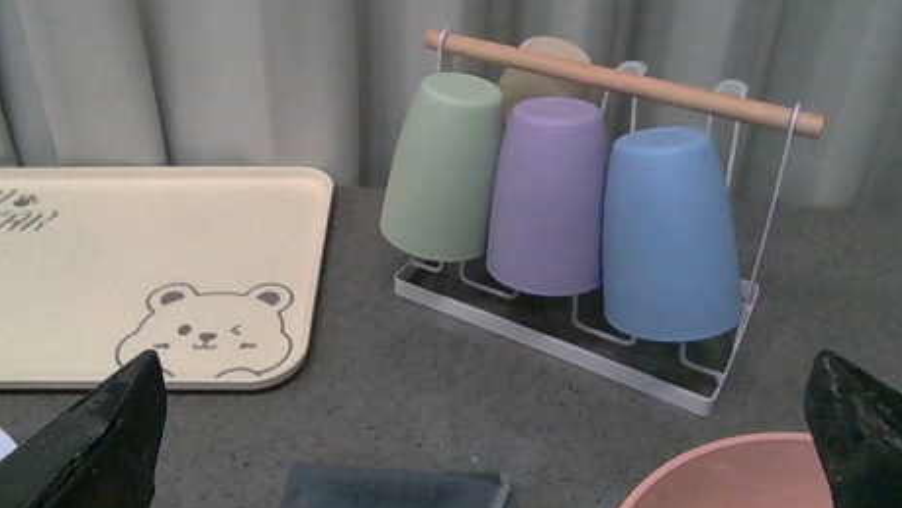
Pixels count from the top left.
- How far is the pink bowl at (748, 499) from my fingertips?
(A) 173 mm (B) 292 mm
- (B) 292 mm
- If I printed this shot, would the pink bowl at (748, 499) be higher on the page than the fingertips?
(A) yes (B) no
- (B) no
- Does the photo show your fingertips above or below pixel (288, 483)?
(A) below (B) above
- (B) above
